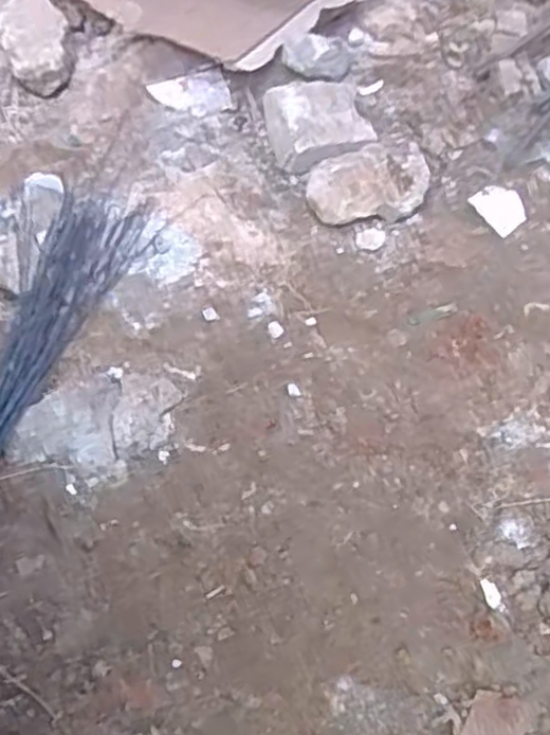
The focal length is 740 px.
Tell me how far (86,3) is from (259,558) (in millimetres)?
825

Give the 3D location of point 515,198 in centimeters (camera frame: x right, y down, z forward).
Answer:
(29.9, -20.7, 92.8)

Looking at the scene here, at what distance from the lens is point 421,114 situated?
98.2 centimetres

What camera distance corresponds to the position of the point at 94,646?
61.1 centimetres

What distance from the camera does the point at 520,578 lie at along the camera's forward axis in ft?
2.13

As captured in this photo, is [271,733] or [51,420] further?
[51,420]

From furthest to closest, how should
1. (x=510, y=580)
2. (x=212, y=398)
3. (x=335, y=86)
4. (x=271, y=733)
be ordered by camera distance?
(x=335, y=86) → (x=212, y=398) → (x=510, y=580) → (x=271, y=733)

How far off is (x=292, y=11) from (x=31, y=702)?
0.94 meters

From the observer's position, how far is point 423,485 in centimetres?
70.1

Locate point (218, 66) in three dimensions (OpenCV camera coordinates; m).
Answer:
(-0.069, -0.384, 1.024)

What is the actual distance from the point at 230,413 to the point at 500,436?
274mm

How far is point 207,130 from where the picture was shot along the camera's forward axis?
0.99 meters

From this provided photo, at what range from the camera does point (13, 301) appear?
0.81 meters

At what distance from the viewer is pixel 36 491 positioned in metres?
0.68

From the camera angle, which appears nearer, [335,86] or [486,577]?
[486,577]

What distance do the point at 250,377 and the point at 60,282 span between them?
224 mm

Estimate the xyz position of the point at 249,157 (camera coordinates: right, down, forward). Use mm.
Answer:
(-30, -259, 974)

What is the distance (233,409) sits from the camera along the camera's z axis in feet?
2.42

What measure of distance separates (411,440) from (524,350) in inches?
7.13

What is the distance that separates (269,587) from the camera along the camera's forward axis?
63.8cm

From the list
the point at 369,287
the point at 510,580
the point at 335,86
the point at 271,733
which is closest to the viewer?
the point at 271,733

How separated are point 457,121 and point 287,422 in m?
0.49

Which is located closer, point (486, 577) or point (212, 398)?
point (486, 577)
